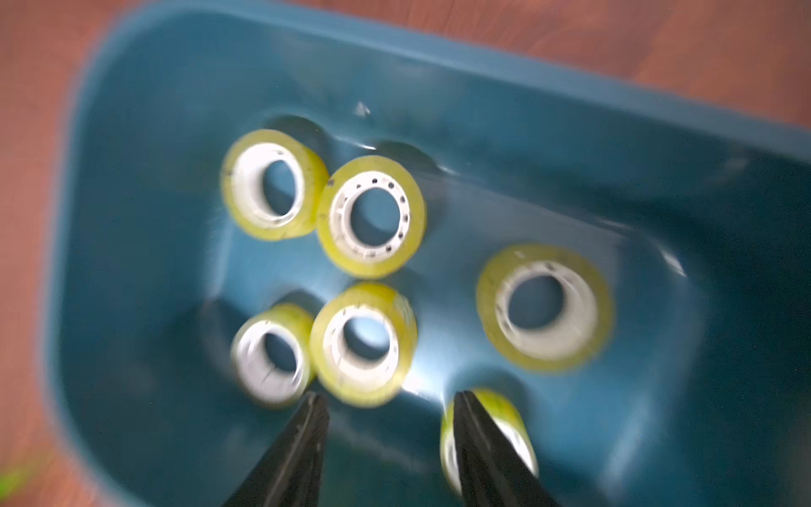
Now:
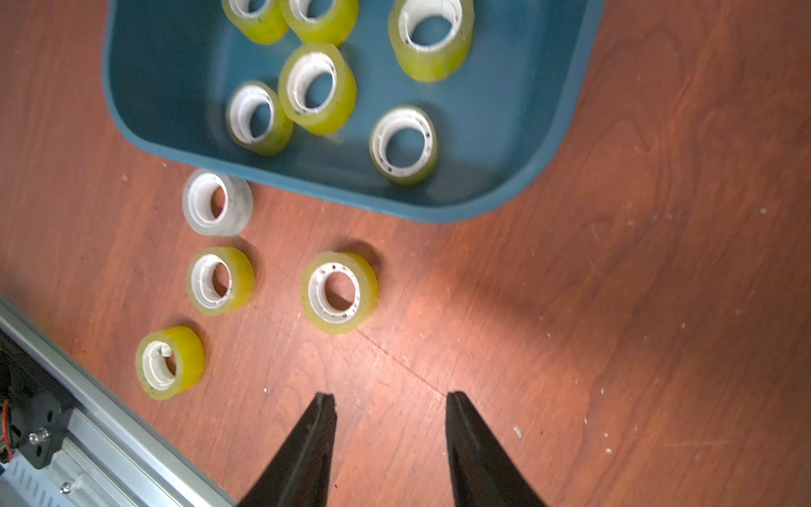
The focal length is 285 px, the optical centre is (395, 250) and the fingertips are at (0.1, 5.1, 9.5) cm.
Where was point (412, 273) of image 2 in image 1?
out of view
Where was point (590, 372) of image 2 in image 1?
out of view
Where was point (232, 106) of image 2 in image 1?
[240, 339]
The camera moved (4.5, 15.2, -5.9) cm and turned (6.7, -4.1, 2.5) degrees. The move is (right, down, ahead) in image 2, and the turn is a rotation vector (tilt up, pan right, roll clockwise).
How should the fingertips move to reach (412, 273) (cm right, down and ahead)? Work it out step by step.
In image 1: out of view, so can't triangulate
Depth by eye ≈ 18.3 cm
Right of the camera = (x − centre x) × depth ÷ focal length = (412 − 395) × 18.3 ÷ 285 = 1.1 cm
Down from the camera = (y − centre y) × depth ÷ focal length = (273 − 250) × 18.3 ÷ 285 = 1.5 cm
From the fingertips = (right, down, depth) − fingertips = (1.1, 1.5, 18.3) − (0.1, 5.1, 9.5) = (1.0, -3.6, 8.8) cm
Is that point where the fingertips would close? no
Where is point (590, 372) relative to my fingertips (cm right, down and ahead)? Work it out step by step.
In image 1: out of view, so can't triangulate
Depth by eye ≈ 15.8 cm
Right of the camera ≈ 10.9 cm
Down from the camera ≈ 6.3 cm
From the fingertips = (right, down, depth) − fingertips = (10.9, 6.3, 15.8) − (0.1, 5.1, 9.5) = (10.8, 1.2, 6.3) cm
Is that point where the fingertips would close? no
